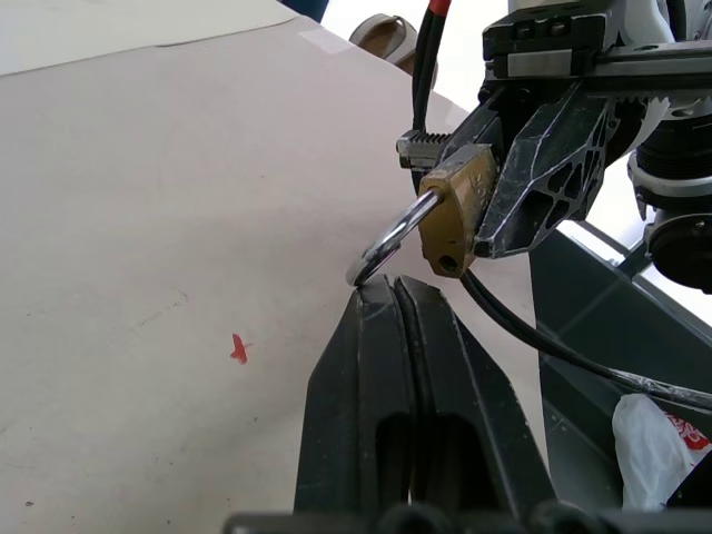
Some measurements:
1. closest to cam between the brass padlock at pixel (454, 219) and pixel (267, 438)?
brass padlock at pixel (454, 219)
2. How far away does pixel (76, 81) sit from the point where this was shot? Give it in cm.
29.6
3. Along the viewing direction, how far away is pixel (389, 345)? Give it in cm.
6.9
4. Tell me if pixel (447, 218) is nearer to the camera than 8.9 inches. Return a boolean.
True
